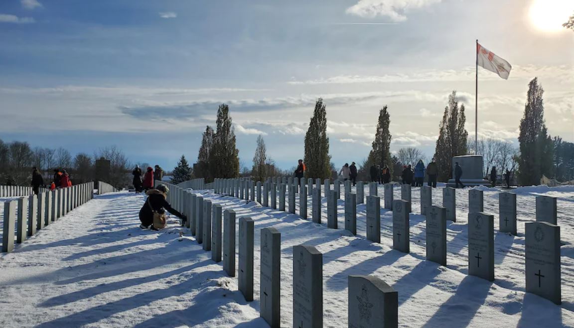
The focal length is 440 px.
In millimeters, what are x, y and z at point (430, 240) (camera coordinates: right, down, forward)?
(2603, 1376, 8023)

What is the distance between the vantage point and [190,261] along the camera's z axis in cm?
749

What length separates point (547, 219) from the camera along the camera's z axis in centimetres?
1117

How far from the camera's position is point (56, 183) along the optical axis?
74.8ft

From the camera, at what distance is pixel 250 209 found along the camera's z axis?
15.7 meters

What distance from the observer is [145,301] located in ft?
17.7

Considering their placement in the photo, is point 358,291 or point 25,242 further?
point 25,242

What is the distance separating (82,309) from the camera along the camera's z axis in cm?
506

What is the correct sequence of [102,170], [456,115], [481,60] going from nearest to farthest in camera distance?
[481,60] < [456,115] < [102,170]

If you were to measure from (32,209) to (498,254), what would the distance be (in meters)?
10.2

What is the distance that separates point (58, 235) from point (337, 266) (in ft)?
21.8

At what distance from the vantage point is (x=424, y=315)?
5.31 metres

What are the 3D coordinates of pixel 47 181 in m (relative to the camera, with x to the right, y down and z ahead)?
(-41.16, 3.04, 76.19)

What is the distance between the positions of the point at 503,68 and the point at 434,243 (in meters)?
34.6

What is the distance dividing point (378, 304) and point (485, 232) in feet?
15.7

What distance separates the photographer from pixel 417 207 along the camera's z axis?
15781 mm

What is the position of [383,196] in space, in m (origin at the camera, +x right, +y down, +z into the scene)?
(4.52, 1.51, 20.80)

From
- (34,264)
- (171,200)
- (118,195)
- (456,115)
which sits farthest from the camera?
(456,115)

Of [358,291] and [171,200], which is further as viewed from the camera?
[171,200]

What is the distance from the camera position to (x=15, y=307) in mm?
5141

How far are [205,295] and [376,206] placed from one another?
16.9 feet

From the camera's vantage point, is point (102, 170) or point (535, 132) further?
point (102, 170)

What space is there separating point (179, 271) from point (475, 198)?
9905 mm
